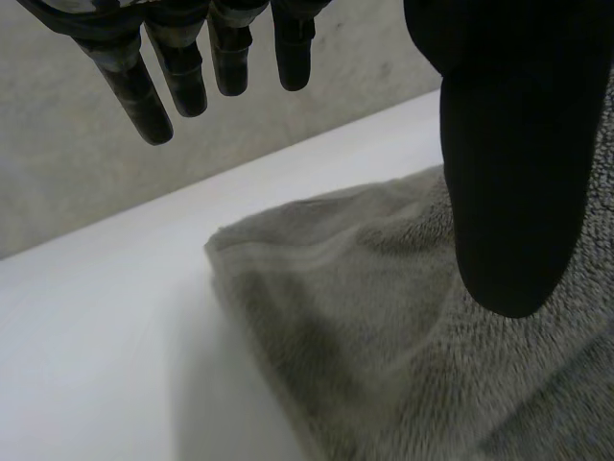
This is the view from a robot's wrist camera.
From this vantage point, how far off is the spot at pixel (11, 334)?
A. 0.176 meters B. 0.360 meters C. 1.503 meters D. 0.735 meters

B

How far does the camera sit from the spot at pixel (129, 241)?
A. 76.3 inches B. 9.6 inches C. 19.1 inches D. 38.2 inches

C

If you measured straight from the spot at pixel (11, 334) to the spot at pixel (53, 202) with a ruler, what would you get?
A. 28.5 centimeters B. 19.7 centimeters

A

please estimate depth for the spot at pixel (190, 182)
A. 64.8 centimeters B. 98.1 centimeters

A

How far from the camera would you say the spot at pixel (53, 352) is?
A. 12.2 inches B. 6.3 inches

A

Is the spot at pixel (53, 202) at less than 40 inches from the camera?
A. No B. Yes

B

